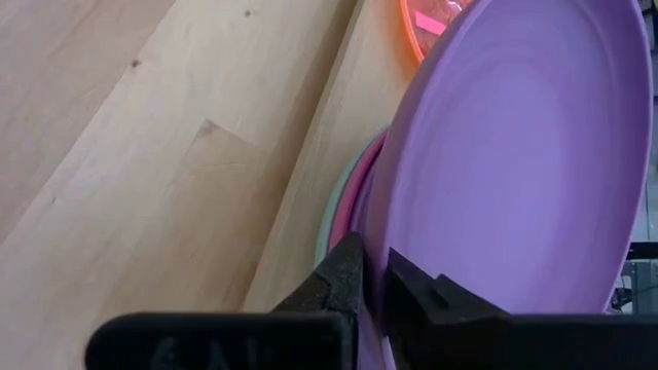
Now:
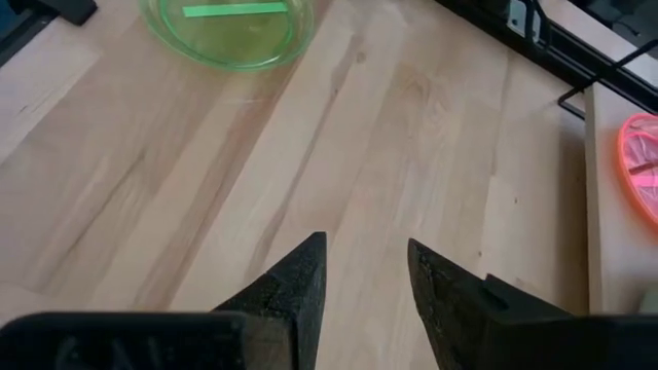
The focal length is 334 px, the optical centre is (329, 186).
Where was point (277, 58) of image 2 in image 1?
out of view
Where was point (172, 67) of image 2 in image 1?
out of view
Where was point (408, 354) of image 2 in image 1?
out of view
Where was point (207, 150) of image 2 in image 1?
out of view
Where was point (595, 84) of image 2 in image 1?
out of view
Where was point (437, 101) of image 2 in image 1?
out of view
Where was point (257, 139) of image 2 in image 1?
out of view
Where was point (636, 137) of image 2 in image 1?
out of view
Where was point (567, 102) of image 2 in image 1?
out of view
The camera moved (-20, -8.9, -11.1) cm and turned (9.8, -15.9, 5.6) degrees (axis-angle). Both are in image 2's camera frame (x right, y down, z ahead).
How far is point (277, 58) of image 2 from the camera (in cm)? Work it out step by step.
Match in image 1: out of view, so can't triangulate
Depth: about 31.7 cm
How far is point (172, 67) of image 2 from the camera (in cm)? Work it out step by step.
Match in image 1: out of view, so can't triangulate
Depth: about 28.1 cm
